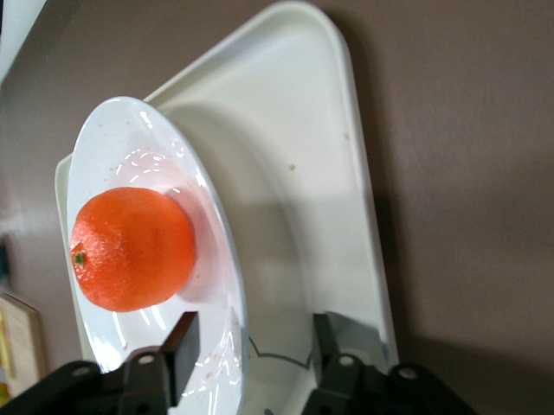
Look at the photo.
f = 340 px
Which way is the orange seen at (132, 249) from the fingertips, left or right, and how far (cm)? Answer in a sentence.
The side-to-side move that centers the gripper on the orange seen at (132, 249) is 6.4cm to the left.
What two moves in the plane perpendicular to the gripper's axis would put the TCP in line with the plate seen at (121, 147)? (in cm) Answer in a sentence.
The alignment correction needed for the plate seen at (121, 147) in the gripper frame is 9.0cm to the left and 9.3cm up.
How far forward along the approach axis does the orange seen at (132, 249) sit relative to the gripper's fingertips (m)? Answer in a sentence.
For the fingertips to be even with the orange seen at (132, 249), the arm must advance 0.013m.
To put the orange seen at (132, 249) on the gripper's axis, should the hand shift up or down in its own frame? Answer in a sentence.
To aim directly at the orange seen at (132, 249), the end effector must shift, in its own frame, up.
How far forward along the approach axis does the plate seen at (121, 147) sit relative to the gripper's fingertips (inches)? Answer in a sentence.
The forward offset of the plate seen at (121, 147) from the gripper's fingertips along the gripper's pointing direction is 2.5in.
